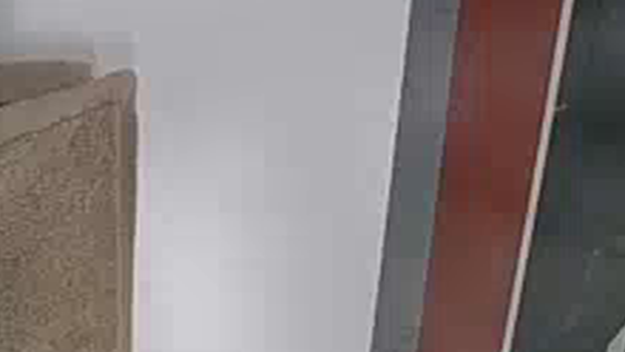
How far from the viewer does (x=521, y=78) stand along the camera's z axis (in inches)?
100.36

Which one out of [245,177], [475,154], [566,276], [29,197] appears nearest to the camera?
[29,197]

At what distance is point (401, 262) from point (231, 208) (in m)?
1.930

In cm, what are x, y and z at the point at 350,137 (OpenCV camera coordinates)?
(2.3, -2.5, 39.8)

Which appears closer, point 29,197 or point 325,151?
point 29,197

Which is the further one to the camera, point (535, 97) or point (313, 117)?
point (535, 97)

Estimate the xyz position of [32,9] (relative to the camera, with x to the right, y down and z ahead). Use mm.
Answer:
(-109, -65, 226)

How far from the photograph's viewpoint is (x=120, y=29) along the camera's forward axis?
257 millimetres

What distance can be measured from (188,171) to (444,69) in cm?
186.1

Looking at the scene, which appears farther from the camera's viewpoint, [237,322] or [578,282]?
[578,282]

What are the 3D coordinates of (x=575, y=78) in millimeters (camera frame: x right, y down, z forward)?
(1206, -462, 3013)

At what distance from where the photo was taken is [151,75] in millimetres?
275

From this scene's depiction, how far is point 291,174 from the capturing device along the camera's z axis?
0.365m

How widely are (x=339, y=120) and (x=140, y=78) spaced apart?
149 millimetres

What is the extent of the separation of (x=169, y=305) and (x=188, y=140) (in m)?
0.089

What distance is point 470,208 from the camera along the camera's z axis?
2518mm

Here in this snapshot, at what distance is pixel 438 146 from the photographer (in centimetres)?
218.9

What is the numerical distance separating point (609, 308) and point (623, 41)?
221.6 cm

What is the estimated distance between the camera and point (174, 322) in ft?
1.079

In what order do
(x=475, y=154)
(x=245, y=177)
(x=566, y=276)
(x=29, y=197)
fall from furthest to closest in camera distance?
(x=566, y=276)
(x=475, y=154)
(x=245, y=177)
(x=29, y=197)

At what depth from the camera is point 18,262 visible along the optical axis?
235mm

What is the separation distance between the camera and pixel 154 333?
0.320 m

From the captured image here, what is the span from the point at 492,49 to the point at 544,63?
1.623ft
